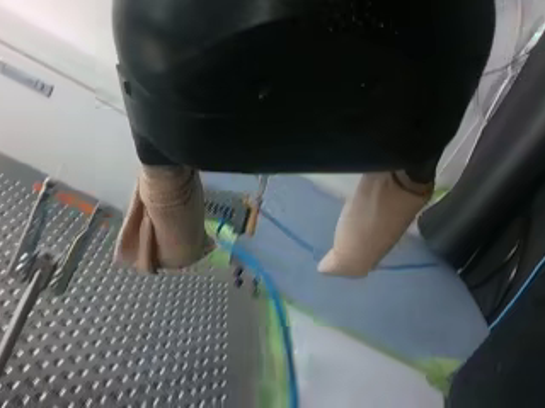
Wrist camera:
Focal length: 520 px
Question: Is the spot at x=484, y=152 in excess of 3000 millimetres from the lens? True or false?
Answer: False

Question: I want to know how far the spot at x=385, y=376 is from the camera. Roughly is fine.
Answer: Approx. 686 millimetres

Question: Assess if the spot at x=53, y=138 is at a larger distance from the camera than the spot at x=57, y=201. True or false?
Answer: True

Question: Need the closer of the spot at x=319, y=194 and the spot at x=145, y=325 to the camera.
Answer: The spot at x=145, y=325

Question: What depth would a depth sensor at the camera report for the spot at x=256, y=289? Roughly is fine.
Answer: Approx. 696 millimetres

